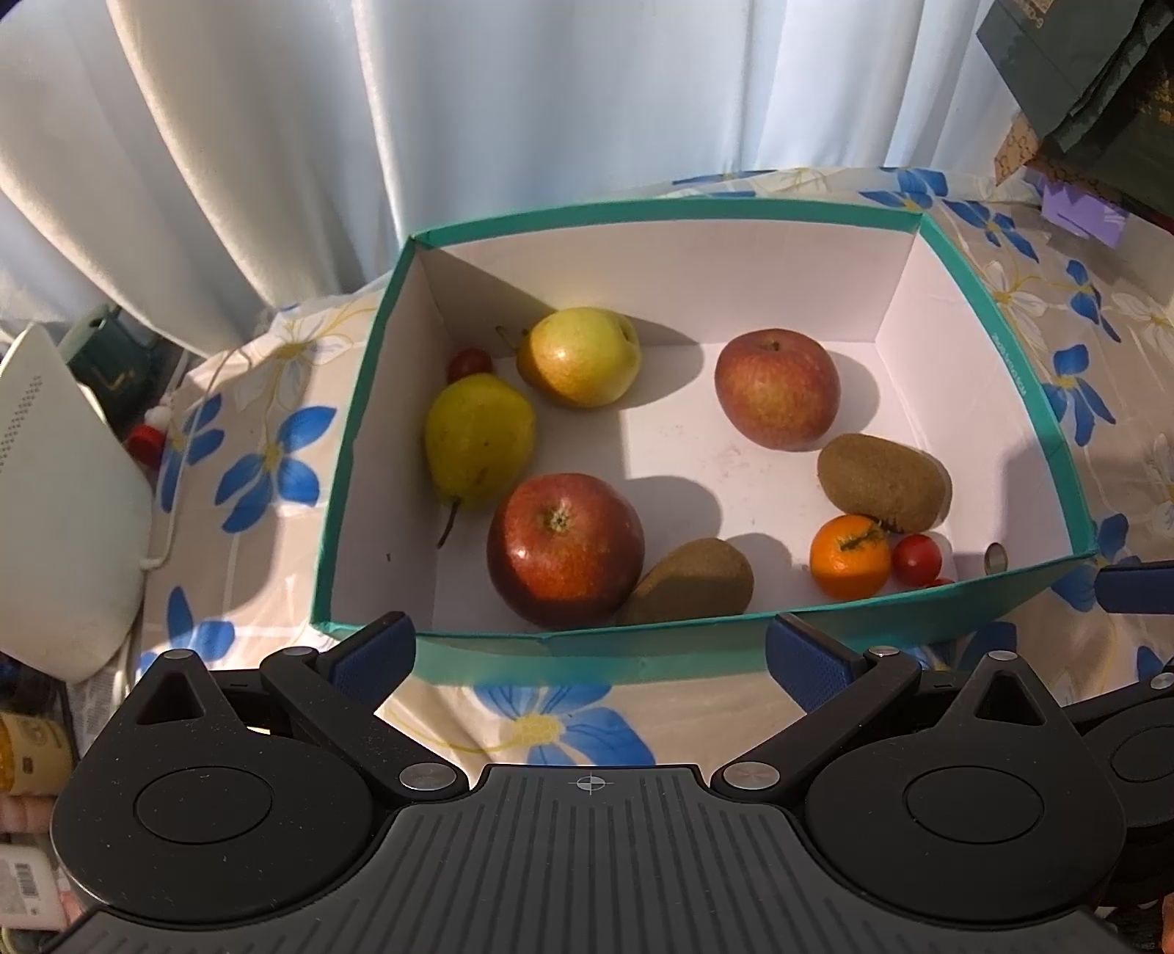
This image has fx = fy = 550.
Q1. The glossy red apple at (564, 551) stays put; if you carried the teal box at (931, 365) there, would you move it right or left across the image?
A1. left

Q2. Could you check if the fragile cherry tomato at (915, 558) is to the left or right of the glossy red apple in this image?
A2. right

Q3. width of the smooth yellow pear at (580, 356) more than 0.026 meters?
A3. yep

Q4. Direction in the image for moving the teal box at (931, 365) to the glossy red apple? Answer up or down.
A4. down

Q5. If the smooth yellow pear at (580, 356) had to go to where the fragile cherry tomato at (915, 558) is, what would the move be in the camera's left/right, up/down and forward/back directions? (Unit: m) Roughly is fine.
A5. right 0.17; down 0.10; back 0.04

